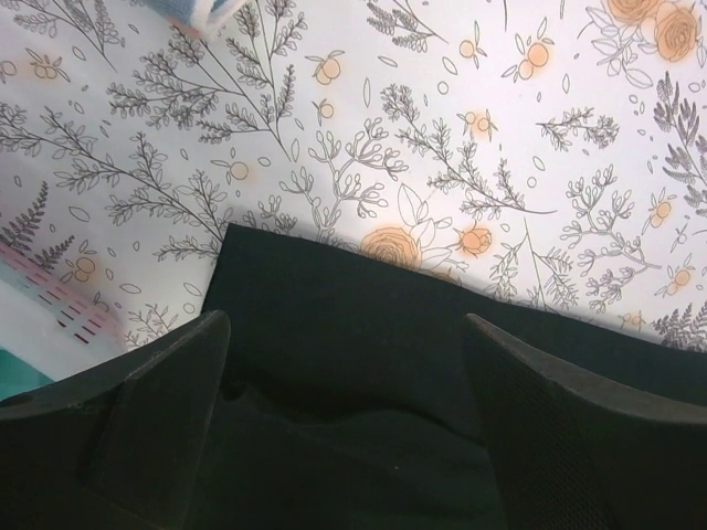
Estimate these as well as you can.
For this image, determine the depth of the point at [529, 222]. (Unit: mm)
Close to 266 millimetres.

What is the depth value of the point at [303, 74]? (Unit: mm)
216 millimetres or so.

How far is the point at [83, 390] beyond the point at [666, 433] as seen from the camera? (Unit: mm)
27 millimetres more distance.

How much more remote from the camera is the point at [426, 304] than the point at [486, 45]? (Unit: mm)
My estimate is 40 millimetres.

